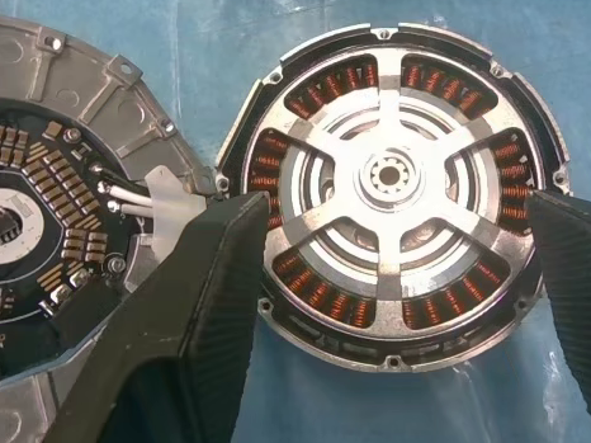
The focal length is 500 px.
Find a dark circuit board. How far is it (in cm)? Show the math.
Location: (4, 235)
Edges: (35, 111), (35, 364)
Size in pixels = 364 − 111 = 253 px
True size ≈ 5.4 cm
Depth = focal length × true size ÷ size in pixels = 500 × 5.4 ÷ 253 = 10.7 cm
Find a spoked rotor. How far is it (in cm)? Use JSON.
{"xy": [388, 174], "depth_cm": 13.2}
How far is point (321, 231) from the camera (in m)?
0.13
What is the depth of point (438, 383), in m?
0.14
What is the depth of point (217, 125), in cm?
17.2
